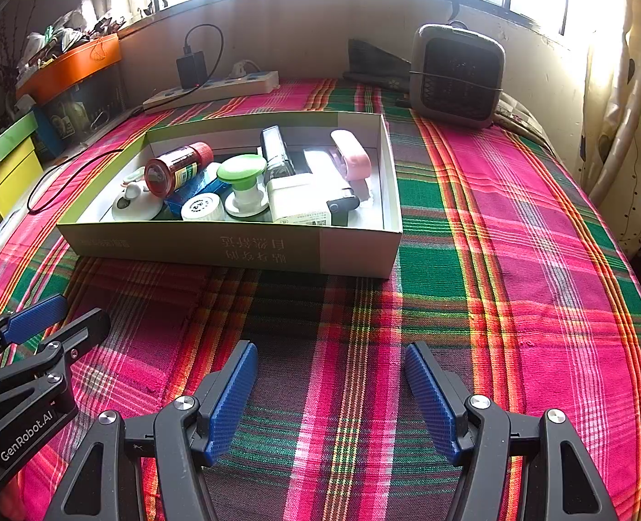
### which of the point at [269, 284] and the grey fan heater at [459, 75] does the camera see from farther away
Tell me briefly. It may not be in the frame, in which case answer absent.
The grey fan heater at [459, 75], I'd say.

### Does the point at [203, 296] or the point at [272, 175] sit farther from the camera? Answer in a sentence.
The point at [272, 175] is the farther one.

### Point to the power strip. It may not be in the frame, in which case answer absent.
[214, 89]

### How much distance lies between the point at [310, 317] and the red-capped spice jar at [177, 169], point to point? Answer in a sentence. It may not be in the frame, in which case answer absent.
My estimate is 14.2 centimeters.

